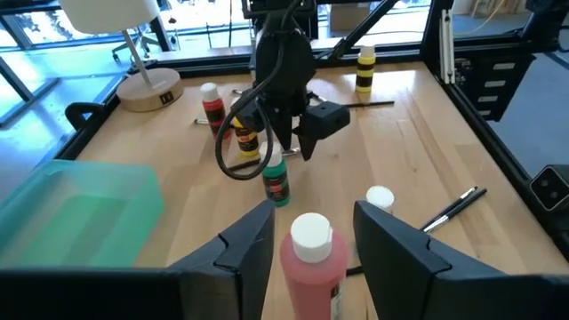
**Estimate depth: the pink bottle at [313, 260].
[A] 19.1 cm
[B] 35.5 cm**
[A]

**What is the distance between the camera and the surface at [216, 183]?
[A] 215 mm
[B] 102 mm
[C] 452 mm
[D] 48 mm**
[C]

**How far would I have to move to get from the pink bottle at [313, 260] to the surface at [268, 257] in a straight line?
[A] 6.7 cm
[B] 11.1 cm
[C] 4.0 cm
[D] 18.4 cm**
[B]

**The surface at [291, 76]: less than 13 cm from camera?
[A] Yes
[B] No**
[B]

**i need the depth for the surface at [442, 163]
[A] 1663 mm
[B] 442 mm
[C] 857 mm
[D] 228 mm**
[B]

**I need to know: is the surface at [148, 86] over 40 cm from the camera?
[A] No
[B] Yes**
[B]

